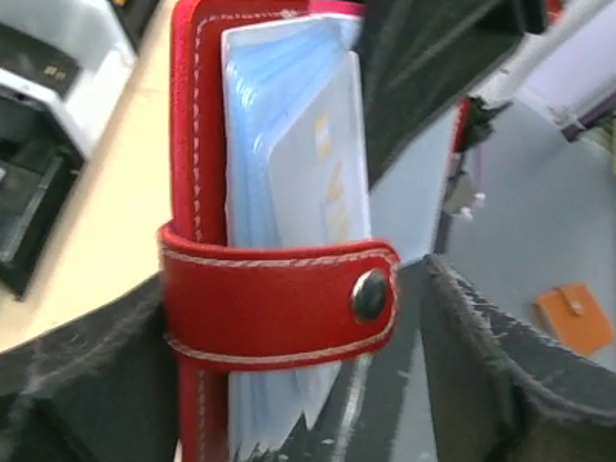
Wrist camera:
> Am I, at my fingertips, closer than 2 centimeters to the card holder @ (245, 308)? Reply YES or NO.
NO
